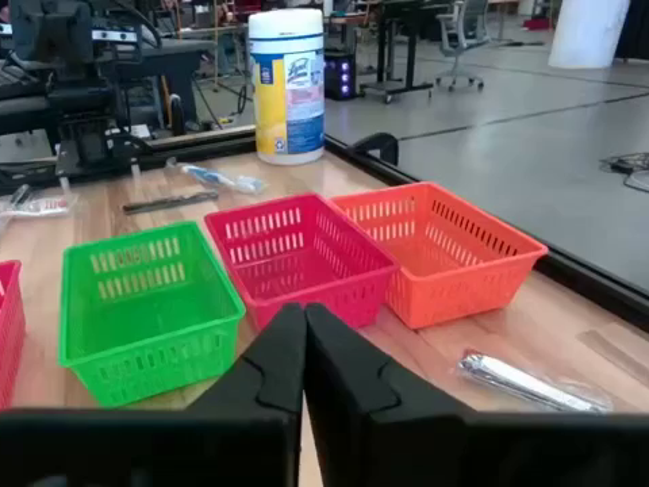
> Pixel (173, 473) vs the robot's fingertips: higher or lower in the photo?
Pixel (173, 473) is lower in the photo.
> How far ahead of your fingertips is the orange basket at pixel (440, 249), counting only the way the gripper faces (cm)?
In the pointing direction, the distance still to close between the jaws and the orange basket is 30.0 cm.
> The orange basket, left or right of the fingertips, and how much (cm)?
Taken left-right from the claw, the orange basket is located 16.1 cm right.
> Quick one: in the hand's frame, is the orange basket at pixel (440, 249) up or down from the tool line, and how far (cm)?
For the arm to point straight at the orange basket at pixel (440, 249), its up/down shift in the gripper frame is 9.7 cm down.
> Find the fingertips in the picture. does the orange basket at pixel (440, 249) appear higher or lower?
In the picture, the orange basket at pixel (440, 249) appears higher than the fingertips.
